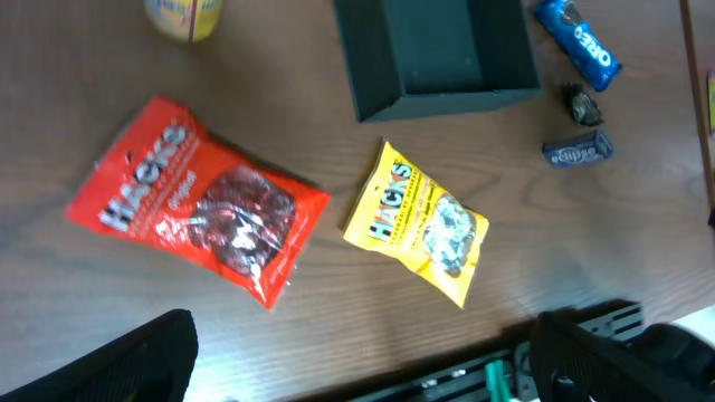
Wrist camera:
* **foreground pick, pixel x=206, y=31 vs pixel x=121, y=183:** pixel x=121, y=183
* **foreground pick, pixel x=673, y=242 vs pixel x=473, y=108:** pixel x=473, y=108
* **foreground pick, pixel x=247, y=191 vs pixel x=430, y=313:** pixel x=247, y=191
